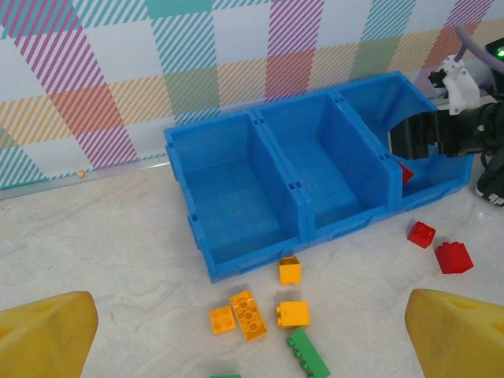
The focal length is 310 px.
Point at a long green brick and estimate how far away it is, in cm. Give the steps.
Location: (312, 364)
Opposite edges: (299, 361), (316, 350)
Apparent span = √((316 − 299)² + (361 − 350)²) = 20 px
Actual span ≈ 2.6 cm
Depth = focal length × actual span / apparent span = 310 × 2.6 / 20 = 40.3 cm
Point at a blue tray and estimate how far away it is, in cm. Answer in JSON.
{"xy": [280, 177], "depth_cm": 45.4}
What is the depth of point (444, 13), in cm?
55.5
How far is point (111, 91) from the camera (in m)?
0.491
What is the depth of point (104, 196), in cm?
55.9
